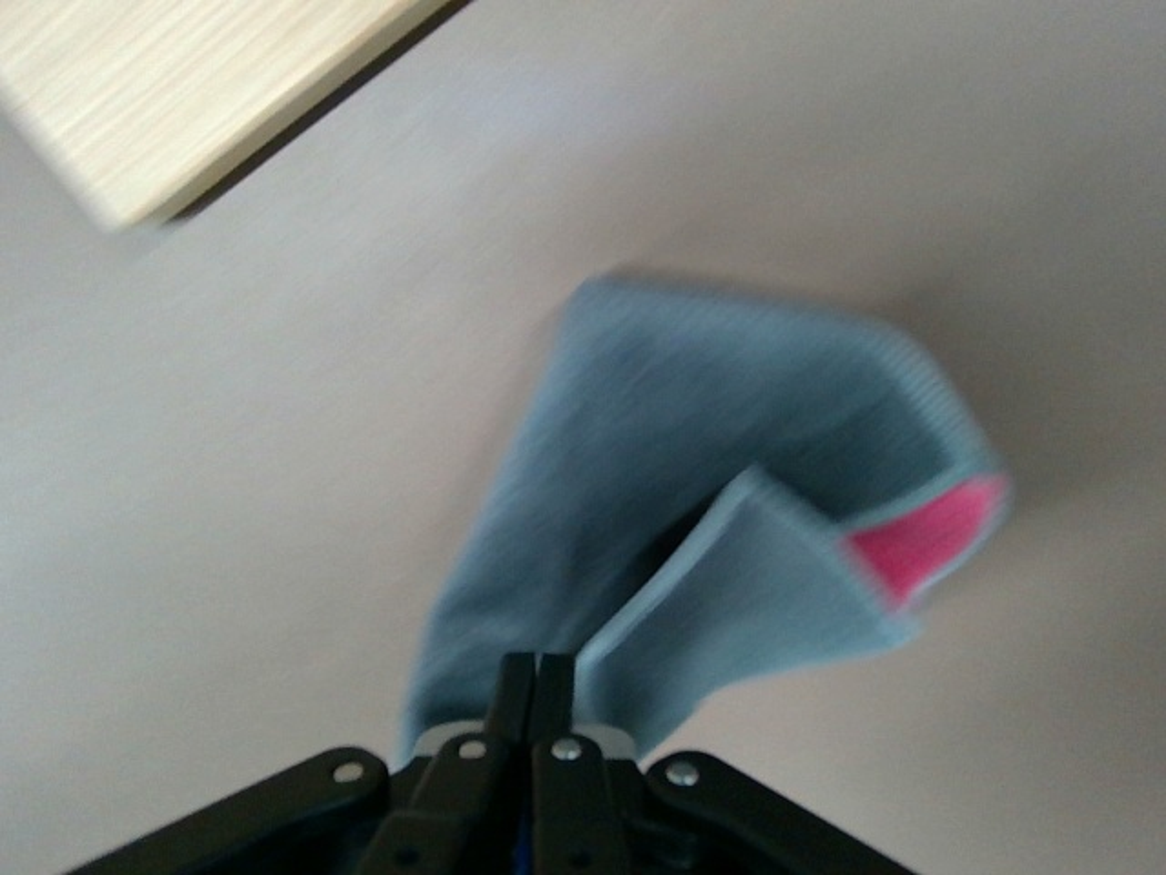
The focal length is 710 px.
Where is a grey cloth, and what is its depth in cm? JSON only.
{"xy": [711, 432], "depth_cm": 20.0}
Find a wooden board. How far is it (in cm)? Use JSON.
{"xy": [143, 99], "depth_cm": 17.5}
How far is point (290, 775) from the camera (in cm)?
11.0
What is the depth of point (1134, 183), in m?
0.185
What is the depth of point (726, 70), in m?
0.180
